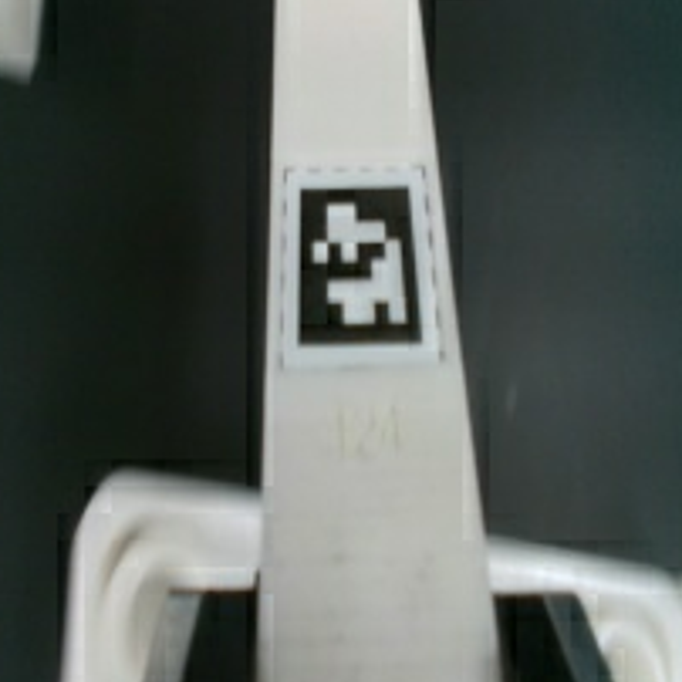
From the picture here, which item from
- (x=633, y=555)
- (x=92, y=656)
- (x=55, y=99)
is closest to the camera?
(x=92, y=656)

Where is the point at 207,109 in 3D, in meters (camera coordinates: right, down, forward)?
(-0.054, -0.053, 0.217)

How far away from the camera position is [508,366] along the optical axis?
9.08 inches

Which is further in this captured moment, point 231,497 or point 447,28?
point 447,28

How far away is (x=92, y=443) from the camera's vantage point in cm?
19.7

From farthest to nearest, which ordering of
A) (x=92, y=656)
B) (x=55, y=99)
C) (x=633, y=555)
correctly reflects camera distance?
(x=633, y=555) → (x=55, y=99) → (x=92, y=656)

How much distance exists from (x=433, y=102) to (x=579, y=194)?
2.80 inches

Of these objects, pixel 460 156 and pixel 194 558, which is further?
pixel 460 156

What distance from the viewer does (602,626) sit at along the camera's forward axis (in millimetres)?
208

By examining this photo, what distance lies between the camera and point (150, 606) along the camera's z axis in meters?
0.190

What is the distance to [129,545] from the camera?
7.43 inches

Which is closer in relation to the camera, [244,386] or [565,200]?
[244,386]

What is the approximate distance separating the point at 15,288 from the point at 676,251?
0.927 feet

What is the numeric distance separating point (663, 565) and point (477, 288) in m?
0.107

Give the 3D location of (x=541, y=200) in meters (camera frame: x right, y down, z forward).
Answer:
(0.090, -0.035, 0.241)

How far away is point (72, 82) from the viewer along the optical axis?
0.682ft

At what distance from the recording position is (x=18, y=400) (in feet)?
0.630

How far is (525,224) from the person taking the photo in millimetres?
238

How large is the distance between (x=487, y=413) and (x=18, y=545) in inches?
7.18

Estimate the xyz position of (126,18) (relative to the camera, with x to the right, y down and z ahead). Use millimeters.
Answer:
(-86, -73, 215)

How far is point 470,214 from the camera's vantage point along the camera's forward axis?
0.768 ft

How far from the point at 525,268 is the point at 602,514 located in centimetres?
6.8

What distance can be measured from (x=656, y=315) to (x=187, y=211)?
0.209 meters
